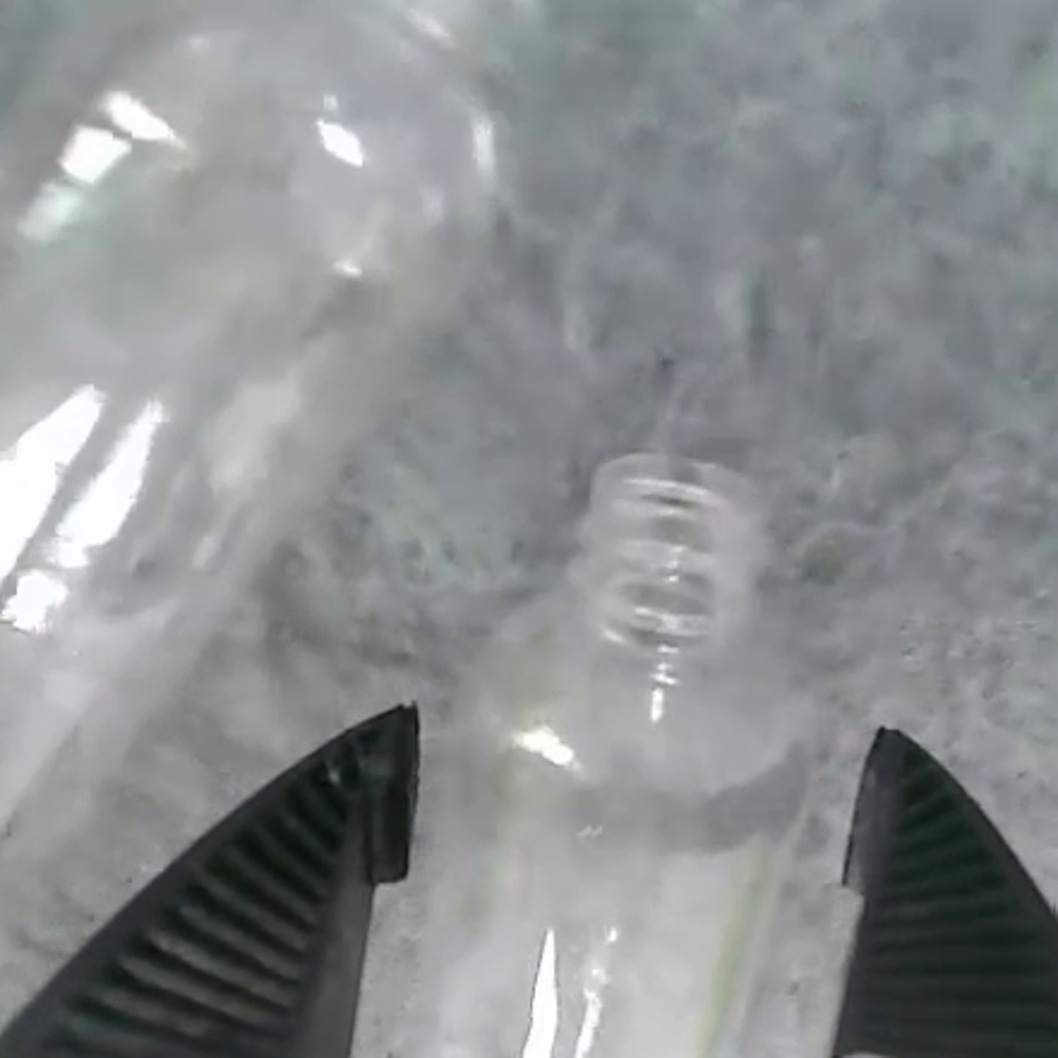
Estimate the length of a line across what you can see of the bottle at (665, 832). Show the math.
Real size ≈ 5.0 cm
Opposite edges: (463, 782), (782, 862)
Size in the image = sqrt((782 - 463)^2 + (862 - 782)^2) = 329 px
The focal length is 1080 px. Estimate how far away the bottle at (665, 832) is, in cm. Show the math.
Distance from the camera = focal length * real size / size in the image = 1080 * 5.0 / 329 = 16.4 cm
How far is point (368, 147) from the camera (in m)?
0.12
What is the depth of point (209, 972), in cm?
9.1
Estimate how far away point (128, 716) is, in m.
0.16
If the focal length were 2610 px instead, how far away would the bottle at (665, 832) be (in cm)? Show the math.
Distance from the camera = focal length * real size / size in the image = 2610 * 5.0 / 329 = 39.7 cm
